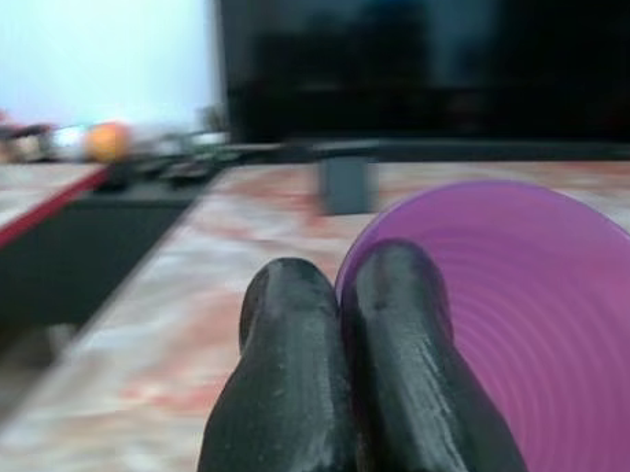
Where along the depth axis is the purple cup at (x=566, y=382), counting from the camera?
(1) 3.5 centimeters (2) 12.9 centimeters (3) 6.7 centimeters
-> 2
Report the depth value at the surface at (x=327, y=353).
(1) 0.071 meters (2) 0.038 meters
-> 1
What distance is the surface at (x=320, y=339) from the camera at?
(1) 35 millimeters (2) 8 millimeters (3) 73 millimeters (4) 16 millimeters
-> 3
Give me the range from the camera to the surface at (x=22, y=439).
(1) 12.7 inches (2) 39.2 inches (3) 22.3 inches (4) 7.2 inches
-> 1
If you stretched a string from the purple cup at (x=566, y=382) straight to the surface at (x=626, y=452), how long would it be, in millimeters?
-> 20 millimeters
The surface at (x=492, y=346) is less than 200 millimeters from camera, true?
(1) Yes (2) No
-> 1
